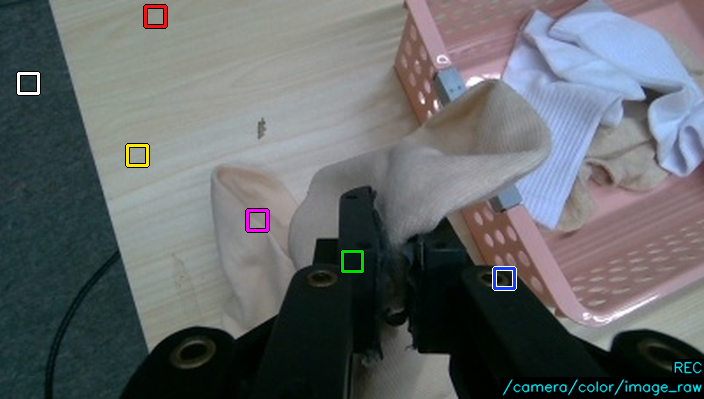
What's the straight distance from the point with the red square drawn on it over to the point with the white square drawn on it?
92.4 cm
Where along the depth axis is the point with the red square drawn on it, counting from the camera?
28.5 cm
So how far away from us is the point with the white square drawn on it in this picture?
92.9 cm
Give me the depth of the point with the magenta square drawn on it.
24.3 cm
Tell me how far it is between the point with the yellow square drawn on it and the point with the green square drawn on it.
23.3 cm
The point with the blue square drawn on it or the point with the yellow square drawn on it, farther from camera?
the point with the yellow square drawn on it
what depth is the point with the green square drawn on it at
8.1 cm
